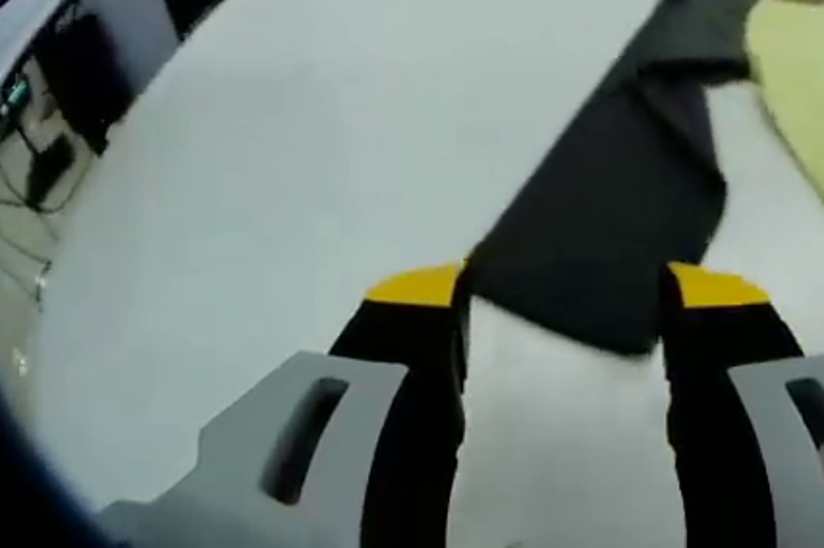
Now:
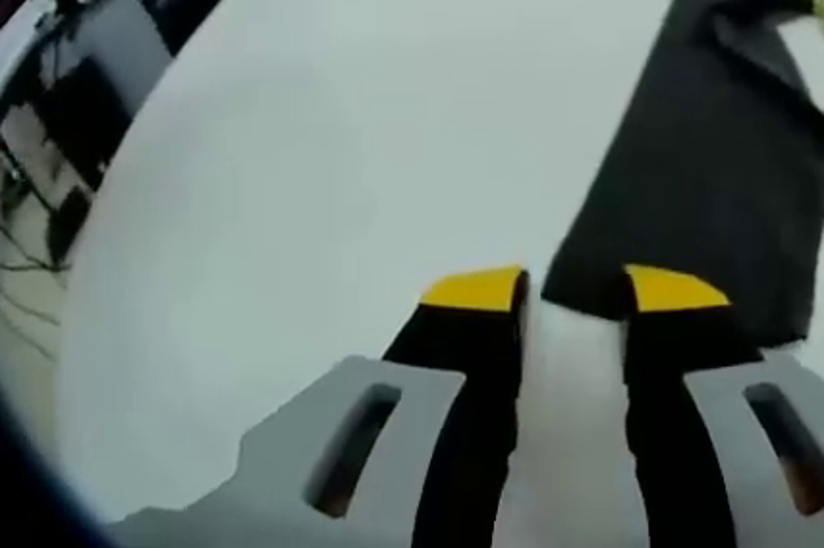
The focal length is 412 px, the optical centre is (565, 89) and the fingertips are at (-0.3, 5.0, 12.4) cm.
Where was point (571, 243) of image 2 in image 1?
[478, 262]
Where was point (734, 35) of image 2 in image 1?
[659, 94]
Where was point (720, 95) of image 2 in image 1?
[632, 149]
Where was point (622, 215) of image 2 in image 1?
[526, 241]
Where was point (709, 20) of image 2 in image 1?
[641, 77]
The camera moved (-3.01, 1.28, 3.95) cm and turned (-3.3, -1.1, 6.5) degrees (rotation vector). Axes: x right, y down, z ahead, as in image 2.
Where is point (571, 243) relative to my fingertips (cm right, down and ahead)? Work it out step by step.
Same point in image 1: (478, 262)
Lens distortion: too large to triangulate
Depth by eye ≈ 13.7 cm
Right of the camera ≈ 0.2 cm
Down from the camera ≈ 5.4 cm
Offset = (right, down, depth) − fingertips = (0.2, 5.4, 13.7) − (-0.3, 5.0, 12.4) = (0.5, 0.4, 1.3) cm
Between the fingers? maybe
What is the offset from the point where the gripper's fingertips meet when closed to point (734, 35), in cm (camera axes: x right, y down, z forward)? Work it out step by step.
Same point in image 1: (659, 94)
Lens distortion: too large to triangulate
Depth by eye ≈ 21.5 cm
Right of the camera ≈ 9.4 cm
Down from the camera ≈ -3.0 cm
Offset = (right, down, depth) − fingertips = (9.4, -3.0, 21.5) − (-0.3, 5.0, 12.4) = (9.7, -8.0, 9.1) cm
Between the fingers? no
